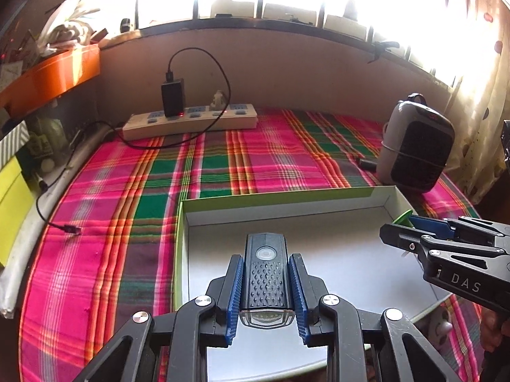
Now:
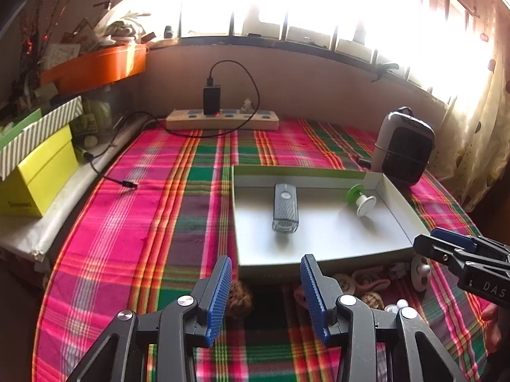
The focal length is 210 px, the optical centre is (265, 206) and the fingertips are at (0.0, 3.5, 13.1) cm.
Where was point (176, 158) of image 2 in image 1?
[126, 183]
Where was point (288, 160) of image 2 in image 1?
[268, 172]
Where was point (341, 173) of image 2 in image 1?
[341, 192]
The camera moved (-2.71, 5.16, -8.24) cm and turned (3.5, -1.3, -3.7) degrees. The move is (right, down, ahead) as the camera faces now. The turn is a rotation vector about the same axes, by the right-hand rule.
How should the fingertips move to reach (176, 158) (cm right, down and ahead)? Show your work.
In image 1: (126, 183)
Lens distortion: too large to triangulate
Depth ≈ 31.8 cm
Right of the camera ≈ -14.8 cm
Down from the camera ≈ -8.0 cm
From the fingertips = (right, down, depth) − fingertips = (-14.8, -8.0, 31.8) − (0.0, 3.5, 13.1) = (-14.8, -11.5, 18.7) cm
If I closed now, would that point be between the fingertips? no
